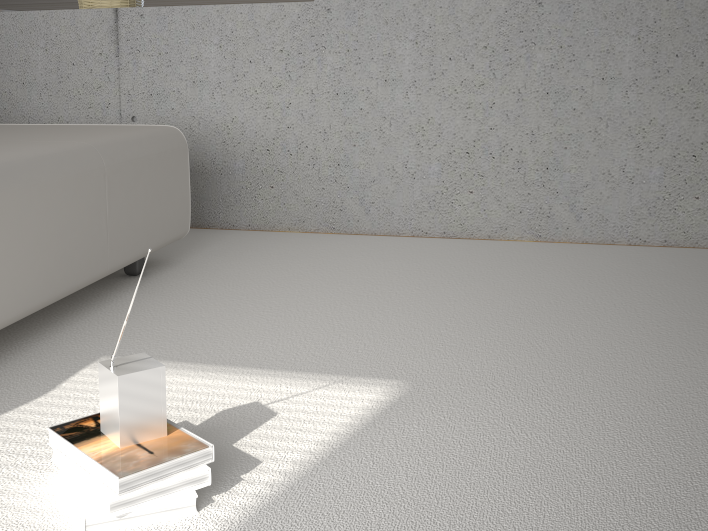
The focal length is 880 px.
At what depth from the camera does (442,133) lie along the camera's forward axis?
372 cm

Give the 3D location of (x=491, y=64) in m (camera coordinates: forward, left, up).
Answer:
(3.61, -0.57, 0.83)

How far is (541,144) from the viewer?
144 inches

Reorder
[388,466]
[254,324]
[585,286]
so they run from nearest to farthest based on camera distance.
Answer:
[388,466] → [254,324] → [585,286]

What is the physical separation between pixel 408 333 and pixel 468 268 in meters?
0.82

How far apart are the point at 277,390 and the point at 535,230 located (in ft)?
6.35

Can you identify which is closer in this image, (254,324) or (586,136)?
(254,324)

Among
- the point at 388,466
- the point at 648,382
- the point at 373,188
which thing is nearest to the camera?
the point at 388,466

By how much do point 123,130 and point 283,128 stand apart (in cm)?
93

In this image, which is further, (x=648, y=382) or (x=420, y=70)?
(x=420, y=70)

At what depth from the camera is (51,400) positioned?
2.02 m

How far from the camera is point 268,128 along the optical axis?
12.7ft

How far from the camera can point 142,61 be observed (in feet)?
12.8

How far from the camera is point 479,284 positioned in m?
3.04

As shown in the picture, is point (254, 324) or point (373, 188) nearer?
point (254, 324)

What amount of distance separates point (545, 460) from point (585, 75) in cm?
219

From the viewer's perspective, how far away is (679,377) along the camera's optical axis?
2.20m

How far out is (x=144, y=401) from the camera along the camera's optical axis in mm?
1568

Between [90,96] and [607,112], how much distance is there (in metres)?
2.29

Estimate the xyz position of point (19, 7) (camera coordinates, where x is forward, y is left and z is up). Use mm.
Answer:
(8327, 3309, 2535)

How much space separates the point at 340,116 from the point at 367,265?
81 centimetres

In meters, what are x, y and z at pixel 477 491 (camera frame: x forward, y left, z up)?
(1.64, -0.21, -0.39)

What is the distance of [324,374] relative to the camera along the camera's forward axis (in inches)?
86.5
